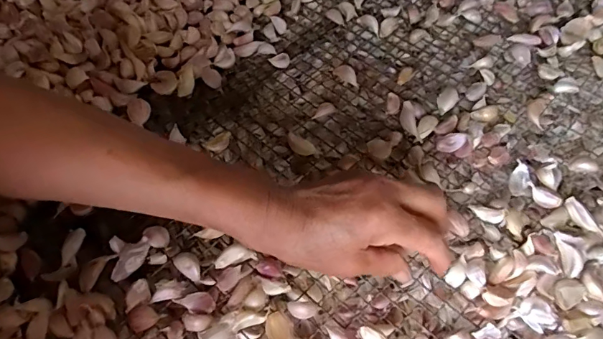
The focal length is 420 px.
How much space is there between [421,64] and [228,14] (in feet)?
0.729

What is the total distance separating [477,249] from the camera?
329 mm

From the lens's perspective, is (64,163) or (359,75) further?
(359,75)

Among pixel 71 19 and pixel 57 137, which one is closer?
pixel 57 137

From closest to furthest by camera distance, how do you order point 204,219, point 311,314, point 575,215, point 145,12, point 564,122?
point 204,219 → point 311,314 → point 575,215 → point 564,122 → point 145,12

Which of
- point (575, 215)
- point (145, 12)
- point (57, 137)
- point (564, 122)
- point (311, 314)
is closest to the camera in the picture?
point (57, 137)

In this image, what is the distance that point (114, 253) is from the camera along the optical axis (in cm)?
32.8

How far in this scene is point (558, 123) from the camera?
1.360 ft

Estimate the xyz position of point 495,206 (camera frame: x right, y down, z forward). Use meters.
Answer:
(0.163, 0.031, 0.350)

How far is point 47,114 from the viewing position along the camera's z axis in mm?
243

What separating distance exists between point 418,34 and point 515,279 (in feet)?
0.881

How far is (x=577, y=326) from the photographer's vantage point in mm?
300

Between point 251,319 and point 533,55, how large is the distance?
1.253ft

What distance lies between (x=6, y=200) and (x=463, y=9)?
0.486 meters

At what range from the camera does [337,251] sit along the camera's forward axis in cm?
27.0

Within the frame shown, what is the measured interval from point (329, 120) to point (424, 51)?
0.452 ft

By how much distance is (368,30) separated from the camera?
18.43 inches

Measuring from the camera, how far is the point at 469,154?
375mm

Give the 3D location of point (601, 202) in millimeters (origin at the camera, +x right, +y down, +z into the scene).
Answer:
(248, 27, 346)

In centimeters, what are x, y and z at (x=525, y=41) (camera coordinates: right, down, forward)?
(23.6, -13.5, 44.0)

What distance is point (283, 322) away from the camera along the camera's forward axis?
0.303m

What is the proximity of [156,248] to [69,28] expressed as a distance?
257 millimetres

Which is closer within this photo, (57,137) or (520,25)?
(57,137)
